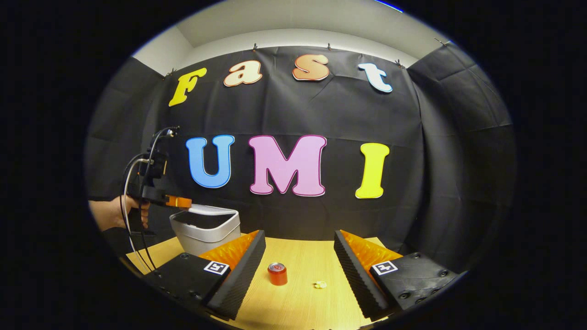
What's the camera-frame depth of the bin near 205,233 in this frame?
Approximately 31.6 centimetres.

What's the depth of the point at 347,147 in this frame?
Approximately 63.0 centimetres.

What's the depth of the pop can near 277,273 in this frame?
Approximately 34.8 centimetres.

